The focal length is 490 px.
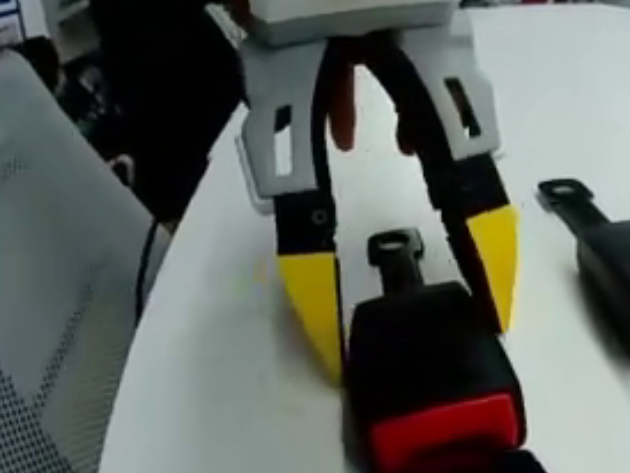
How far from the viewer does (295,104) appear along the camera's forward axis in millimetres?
185

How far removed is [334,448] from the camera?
6.70 inches

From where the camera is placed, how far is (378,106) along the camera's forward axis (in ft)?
1.838

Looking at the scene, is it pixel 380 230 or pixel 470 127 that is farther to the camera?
pixel 380 230

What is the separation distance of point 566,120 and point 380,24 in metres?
0.311

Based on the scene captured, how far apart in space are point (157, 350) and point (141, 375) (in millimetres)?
19

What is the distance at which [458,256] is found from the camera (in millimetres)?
193

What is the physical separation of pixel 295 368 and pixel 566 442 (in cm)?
12.2

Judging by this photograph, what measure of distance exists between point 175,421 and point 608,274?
203 mm

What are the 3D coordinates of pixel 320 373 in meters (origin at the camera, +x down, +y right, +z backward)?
(0.059, 0.001, -0.208)

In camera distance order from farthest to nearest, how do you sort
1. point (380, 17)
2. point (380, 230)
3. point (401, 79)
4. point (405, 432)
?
point (380, 230), point (401, 79), point (380, 17), point (405, 432)

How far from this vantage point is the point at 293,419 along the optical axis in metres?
0.190

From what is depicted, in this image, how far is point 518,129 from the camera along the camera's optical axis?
0.401 m

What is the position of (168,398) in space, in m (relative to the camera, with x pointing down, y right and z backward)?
(0.075, -0.076, -0.226)

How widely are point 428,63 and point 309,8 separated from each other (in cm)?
5.9

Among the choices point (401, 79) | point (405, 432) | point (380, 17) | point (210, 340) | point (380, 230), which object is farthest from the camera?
point (380, 230)

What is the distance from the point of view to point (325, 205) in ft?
0.604

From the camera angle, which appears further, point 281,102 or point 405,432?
point 281,102

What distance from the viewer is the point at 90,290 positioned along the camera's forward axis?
0.287 metres

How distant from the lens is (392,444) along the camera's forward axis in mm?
133

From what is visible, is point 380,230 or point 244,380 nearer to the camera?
point 244,380

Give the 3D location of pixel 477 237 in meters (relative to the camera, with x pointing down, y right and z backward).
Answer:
(0.000, 0.063, -0.182)

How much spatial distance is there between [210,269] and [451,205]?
0.188 metres
